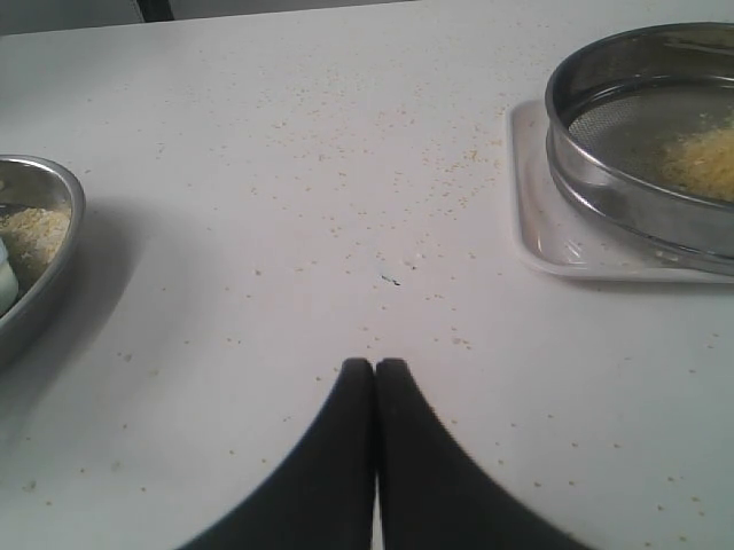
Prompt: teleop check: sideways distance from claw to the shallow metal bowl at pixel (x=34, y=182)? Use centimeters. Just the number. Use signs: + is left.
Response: 23.0

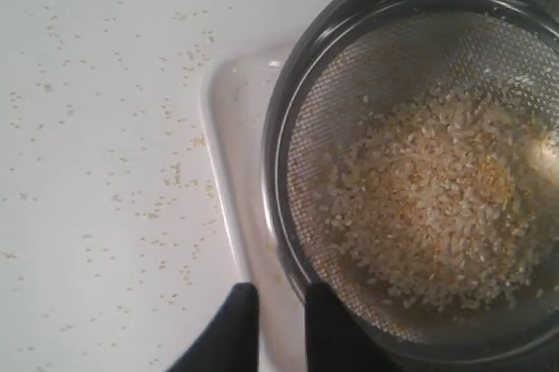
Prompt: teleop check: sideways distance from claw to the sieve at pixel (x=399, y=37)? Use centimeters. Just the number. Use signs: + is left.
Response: -6.8

